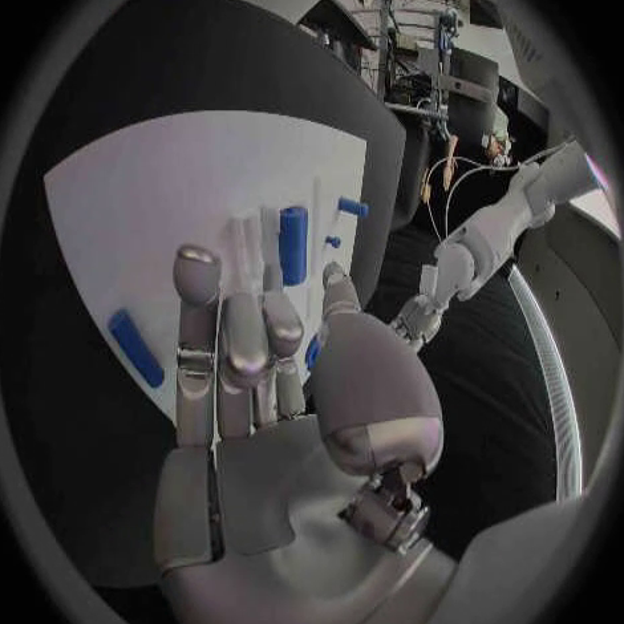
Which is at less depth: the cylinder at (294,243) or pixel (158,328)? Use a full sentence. In the depth comparison of the cylinder at (294,243) and pixel (158,328), the closer one is pixel (158,328).
